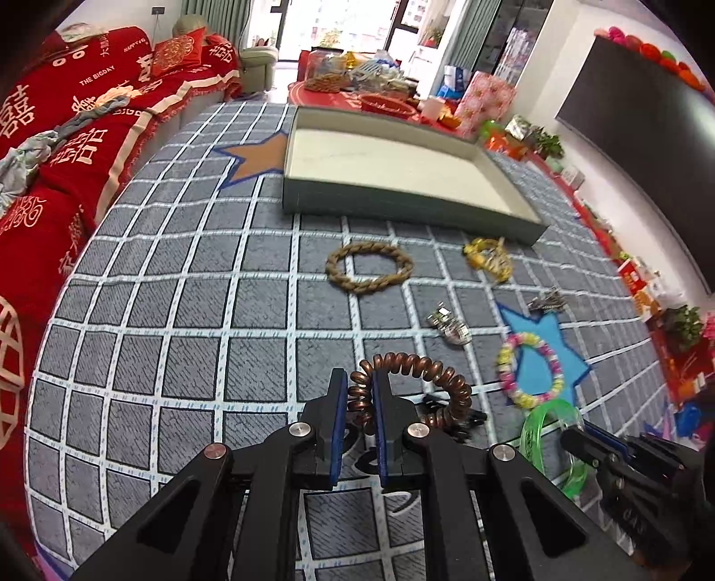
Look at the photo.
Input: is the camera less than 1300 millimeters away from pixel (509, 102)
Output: no
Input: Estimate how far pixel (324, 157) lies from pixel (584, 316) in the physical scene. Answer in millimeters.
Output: 346 millimeters
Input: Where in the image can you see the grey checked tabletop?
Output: (178, 313)
